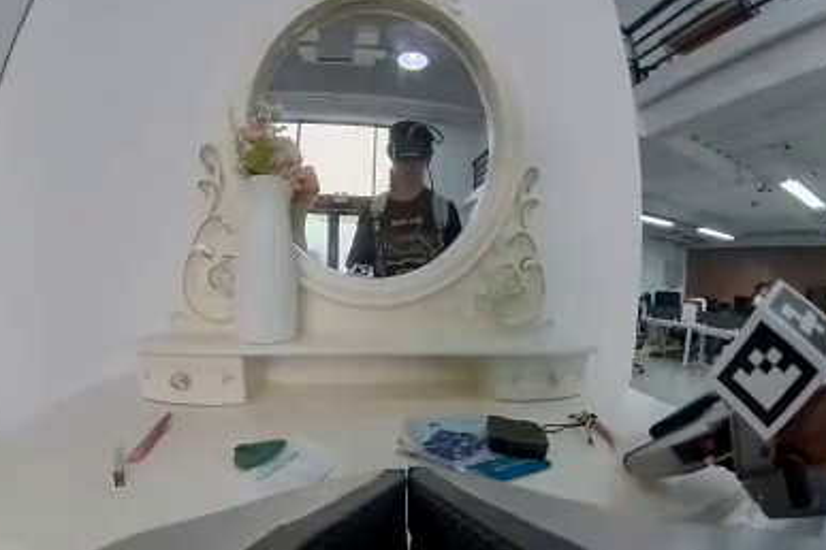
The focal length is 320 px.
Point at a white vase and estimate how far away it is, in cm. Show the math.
Pixel: (265, 273)
Edges: (237, 259), (295, 259)
Span in the image = 295 - 237 = 58 px
Physical span: about 8.3 cm
Distance = focal length * physical span / span in the image = 320 * 8.3 / 58 = 45.8 cm
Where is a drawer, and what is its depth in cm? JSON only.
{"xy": [169, 380], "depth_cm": 39.4}
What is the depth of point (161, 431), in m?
0.319
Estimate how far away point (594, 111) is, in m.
0.597
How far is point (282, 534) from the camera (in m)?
0.066
